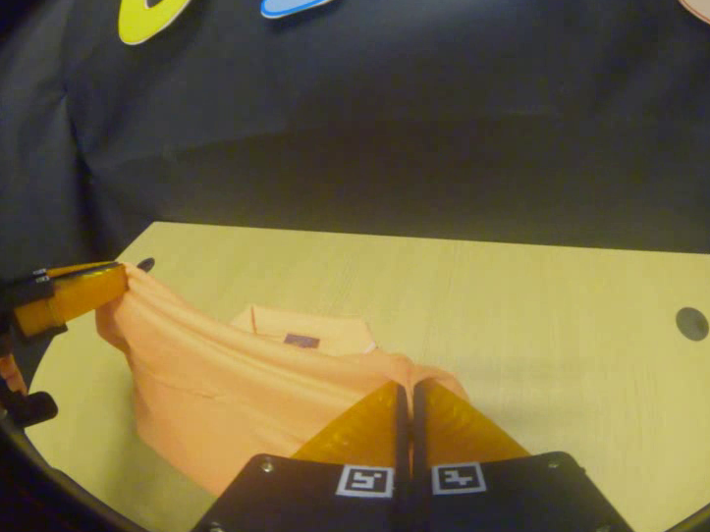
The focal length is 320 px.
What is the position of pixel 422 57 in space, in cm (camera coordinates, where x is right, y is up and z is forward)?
(5.7, 23.2, 23.9)

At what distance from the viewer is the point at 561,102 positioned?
21.9cm

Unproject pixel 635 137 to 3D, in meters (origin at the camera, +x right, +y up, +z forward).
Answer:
(0.292, 0.153, 0.205)

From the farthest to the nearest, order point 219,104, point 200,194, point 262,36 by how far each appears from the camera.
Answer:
1. point 200,194
2. point 219,104
3. point 262,36

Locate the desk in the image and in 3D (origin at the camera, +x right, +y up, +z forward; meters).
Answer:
(564, 356), at (0.186, -0.100, 0.230)

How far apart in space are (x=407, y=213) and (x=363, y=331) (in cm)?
17.9

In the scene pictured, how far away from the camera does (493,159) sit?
0.966 ft

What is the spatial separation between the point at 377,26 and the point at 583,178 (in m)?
0.294

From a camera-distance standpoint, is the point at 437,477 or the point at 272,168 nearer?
the point at 437,477

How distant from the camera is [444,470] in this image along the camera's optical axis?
6.6 centimetres

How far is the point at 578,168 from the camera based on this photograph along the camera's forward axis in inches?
10.27

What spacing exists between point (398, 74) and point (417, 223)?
211mm

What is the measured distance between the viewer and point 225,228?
1.745ft

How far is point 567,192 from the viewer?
28.8cm

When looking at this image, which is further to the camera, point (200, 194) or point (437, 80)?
point (200, 194)

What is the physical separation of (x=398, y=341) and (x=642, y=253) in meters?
0.342

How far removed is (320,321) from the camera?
0.325 m

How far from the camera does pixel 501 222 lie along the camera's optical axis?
349mm
